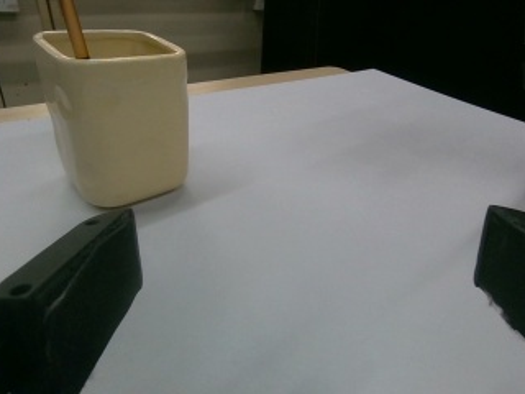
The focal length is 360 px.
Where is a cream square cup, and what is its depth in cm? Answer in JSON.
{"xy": [117, 94], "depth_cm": 21.9}
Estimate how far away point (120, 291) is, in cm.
7.9
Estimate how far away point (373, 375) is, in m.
0.183
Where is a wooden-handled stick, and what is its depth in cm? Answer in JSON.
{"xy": [73, 22], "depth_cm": 18.9}
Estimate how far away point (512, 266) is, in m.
0.072
